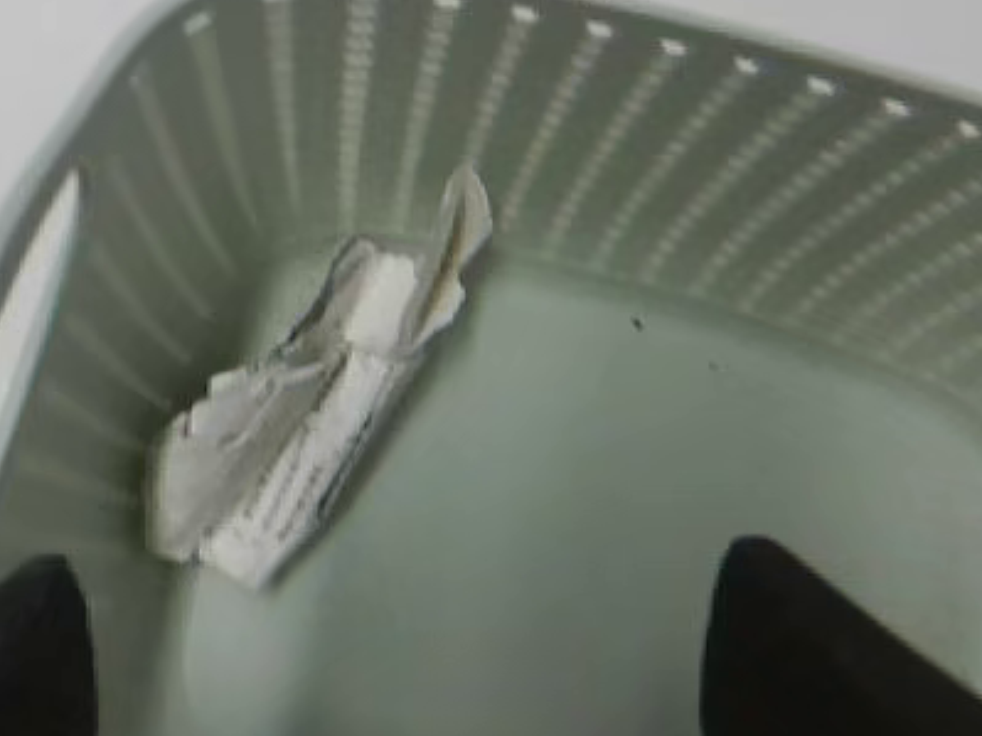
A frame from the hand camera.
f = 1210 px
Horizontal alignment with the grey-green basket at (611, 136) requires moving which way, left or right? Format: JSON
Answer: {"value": "right"}
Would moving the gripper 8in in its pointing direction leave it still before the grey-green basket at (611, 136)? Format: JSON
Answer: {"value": false}
